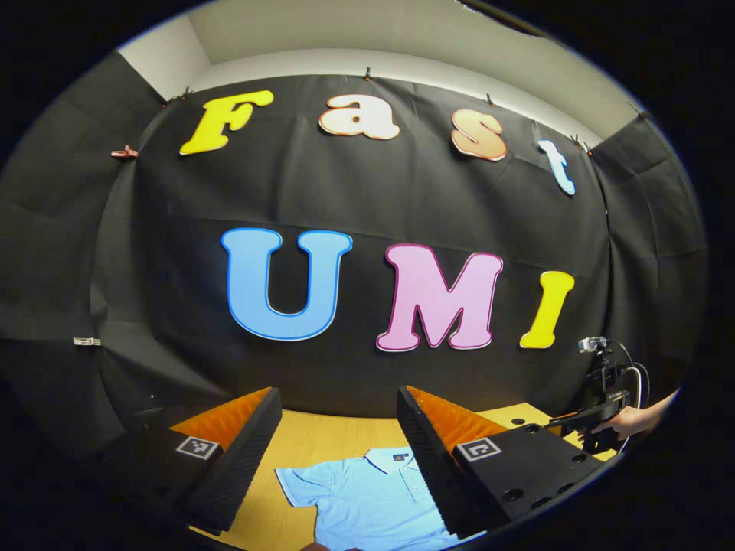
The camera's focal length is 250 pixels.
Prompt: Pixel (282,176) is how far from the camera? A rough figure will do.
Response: 57 centimeters.

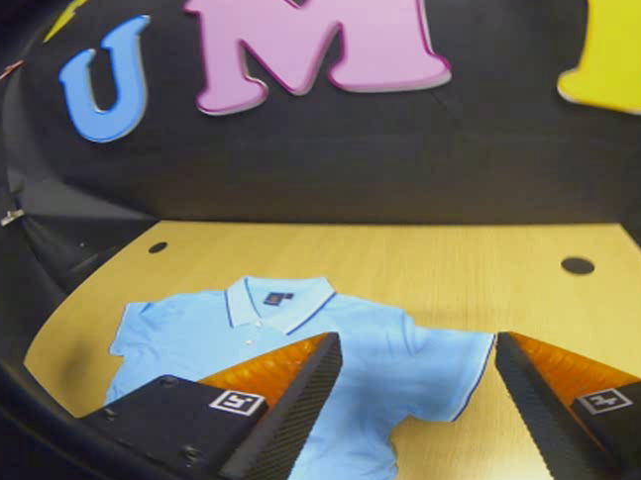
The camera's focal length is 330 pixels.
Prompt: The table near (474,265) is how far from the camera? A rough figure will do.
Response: 46 centimeters.

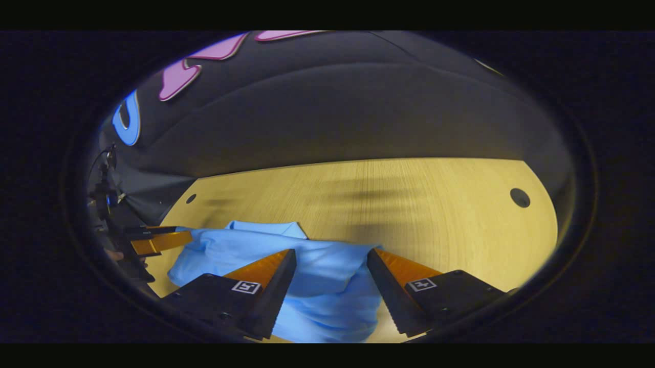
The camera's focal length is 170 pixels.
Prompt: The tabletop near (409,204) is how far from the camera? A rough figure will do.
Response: 24 centimeters.

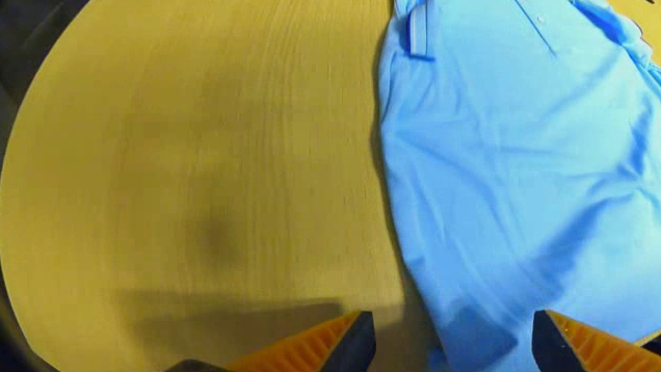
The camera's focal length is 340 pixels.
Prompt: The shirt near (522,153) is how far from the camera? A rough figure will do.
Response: 20 centimeters.

